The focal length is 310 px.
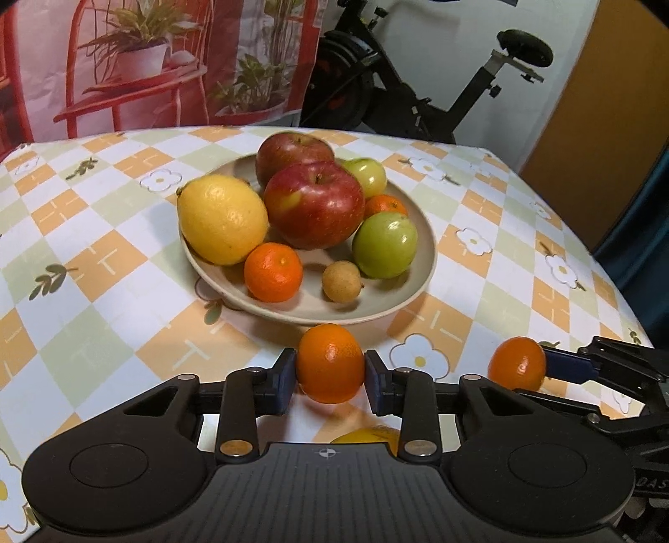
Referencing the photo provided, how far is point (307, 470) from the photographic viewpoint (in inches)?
2.17

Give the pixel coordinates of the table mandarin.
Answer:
(329, 362)

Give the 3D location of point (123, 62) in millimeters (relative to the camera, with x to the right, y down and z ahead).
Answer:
(-482, -519, 475)

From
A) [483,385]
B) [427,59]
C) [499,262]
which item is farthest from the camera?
[427,59]

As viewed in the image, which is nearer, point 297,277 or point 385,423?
point 385,423

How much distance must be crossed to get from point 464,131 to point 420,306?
4.330 feet

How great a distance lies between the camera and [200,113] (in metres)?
0.793

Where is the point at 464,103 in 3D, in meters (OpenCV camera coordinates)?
(0.484, -0.635, 0.899)

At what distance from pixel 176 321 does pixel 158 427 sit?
126mm

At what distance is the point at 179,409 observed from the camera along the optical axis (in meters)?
0.073

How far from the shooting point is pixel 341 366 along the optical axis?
0.440 ft

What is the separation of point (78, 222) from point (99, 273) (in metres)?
0.076

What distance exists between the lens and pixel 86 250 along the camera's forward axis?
19.3 cm

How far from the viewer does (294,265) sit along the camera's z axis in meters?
0.188

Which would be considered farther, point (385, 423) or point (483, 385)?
point (385, 423)

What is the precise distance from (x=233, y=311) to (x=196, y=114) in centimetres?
85.8

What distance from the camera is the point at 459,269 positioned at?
0.261m

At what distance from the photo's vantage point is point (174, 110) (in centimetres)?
70.4
